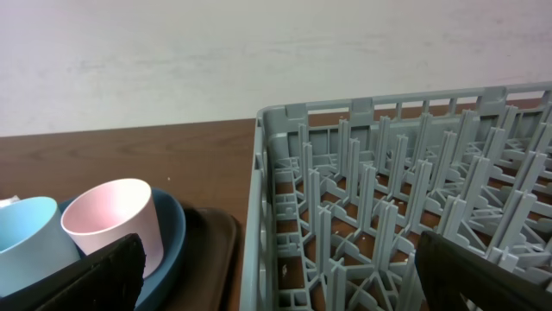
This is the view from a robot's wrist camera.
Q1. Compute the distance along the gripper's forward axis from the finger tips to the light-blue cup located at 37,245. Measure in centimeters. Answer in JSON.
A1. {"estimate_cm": 10.4}

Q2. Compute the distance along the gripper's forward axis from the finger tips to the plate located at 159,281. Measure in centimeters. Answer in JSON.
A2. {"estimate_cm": 9.3}

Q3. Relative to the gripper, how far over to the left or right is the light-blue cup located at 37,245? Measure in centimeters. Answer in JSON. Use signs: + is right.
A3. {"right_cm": -19.6}

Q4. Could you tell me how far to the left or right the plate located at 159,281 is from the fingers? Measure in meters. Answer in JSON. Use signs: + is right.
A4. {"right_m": -0.094}

